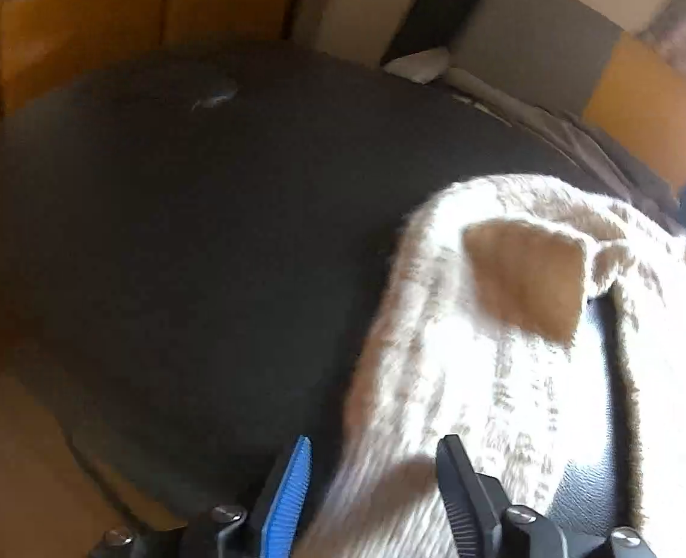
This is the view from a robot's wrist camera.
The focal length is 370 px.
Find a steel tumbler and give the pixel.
The camera can't see the steel tumbler from here.

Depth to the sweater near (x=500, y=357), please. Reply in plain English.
Approximately 16.2cm.

